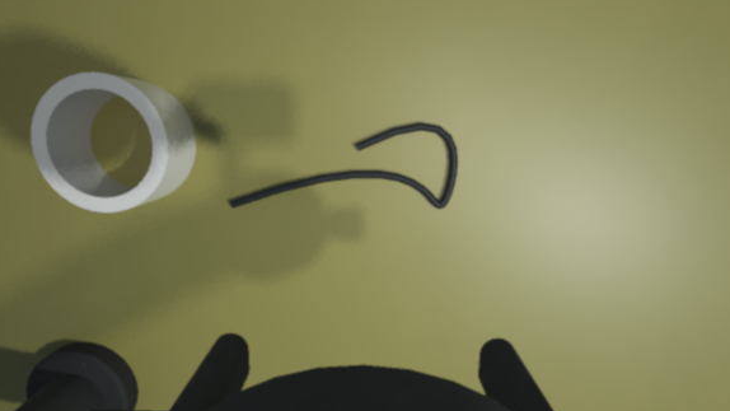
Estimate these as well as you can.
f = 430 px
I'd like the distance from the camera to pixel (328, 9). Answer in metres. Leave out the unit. 0.326
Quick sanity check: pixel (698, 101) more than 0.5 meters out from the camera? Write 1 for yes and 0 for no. 0
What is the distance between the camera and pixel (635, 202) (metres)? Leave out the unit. 0.347
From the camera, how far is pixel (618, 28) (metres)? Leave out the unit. 0.323
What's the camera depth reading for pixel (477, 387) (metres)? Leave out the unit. 0.381
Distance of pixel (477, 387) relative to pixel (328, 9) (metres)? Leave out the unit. 0.338
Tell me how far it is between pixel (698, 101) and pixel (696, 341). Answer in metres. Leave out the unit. 0.200
